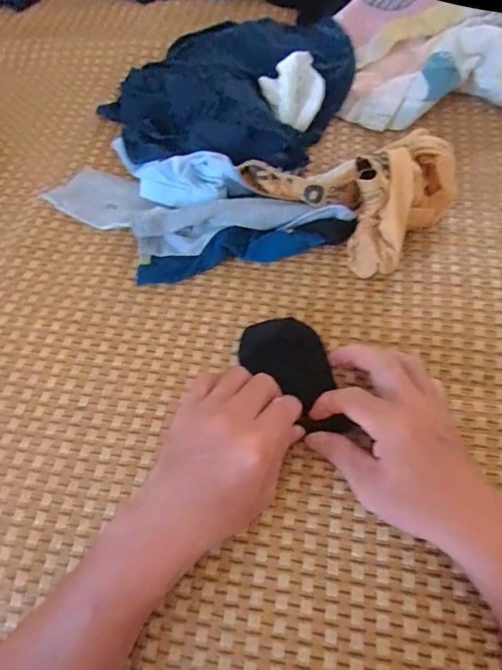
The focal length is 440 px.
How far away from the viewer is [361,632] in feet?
1.023

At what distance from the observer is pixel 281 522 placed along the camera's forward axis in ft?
1.151

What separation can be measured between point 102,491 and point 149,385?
9.9 centimetres

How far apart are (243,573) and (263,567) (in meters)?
0.016

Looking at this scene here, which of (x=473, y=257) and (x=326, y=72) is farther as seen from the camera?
(x=326, y=72)

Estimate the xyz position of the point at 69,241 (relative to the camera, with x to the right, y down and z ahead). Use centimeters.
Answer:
(-20.7, -10.7, 49.9)

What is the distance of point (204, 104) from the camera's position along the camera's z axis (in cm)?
52.4

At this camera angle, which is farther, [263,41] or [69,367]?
[263,41]

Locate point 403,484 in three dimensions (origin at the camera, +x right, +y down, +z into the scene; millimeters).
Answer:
(108, 106, 309)

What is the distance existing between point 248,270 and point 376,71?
1.152 feet

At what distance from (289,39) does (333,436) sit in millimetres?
555

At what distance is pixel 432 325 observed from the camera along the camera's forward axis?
413 millimetres

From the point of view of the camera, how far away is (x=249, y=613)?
32.1cm

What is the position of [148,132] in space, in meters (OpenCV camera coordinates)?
(-0.126, -0.248, 0.533)

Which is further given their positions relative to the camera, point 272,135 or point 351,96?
point 351,96

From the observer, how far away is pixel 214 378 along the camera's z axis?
35.8 centimetres

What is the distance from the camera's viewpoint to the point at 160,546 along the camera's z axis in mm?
290

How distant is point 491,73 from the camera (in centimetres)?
53.0

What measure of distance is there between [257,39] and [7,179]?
38.8 cm

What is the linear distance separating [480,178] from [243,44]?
0.366 m

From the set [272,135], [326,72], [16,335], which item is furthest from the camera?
[326,72]

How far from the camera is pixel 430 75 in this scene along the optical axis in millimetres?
523

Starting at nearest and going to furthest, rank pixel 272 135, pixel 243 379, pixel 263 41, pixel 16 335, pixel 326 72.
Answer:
1. pixel 243 379
2. pixel 16 335
3. pixel 272 135
4. pixel 326 72
5. pixel 263 41
